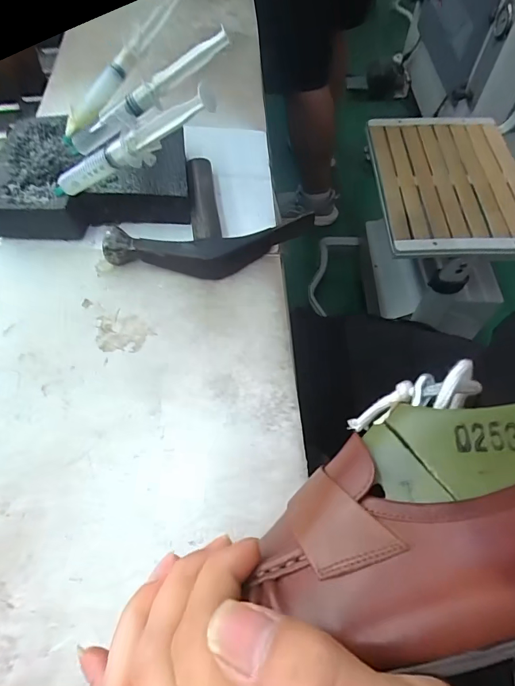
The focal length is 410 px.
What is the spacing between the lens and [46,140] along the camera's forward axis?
372 mm

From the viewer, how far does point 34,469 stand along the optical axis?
0.824ft

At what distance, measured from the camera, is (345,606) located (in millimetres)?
140

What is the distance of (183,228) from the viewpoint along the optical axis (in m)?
0.357

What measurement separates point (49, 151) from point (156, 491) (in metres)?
0.315

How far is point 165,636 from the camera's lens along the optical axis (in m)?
0.138

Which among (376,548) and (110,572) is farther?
(110,572)

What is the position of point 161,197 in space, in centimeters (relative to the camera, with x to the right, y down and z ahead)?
(-7.9, -12.0, 33.3)

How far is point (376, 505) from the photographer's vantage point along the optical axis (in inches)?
6.24

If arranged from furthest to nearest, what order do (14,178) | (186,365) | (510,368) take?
(510,368)
(14,178)
(186,365)

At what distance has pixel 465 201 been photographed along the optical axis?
0.865 metres

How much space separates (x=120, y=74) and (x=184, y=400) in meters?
0.302

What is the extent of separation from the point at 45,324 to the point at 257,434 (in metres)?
0.181

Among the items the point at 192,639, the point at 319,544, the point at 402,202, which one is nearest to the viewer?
the point at 192,639

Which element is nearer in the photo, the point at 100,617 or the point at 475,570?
the point at 475,570

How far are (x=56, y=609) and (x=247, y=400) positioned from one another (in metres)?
0.157

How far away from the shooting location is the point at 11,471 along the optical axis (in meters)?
0.250

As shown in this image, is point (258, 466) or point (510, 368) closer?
point (258, 466)

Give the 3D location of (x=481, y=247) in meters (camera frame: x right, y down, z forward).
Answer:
(0.386, -0.165, 0.698)

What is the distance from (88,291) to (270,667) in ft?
0.934

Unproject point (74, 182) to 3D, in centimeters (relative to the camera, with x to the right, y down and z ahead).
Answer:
(-14.2, -12.4, 31.4)

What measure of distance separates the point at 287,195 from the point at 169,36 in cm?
86.1

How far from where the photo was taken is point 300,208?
135.9 cm
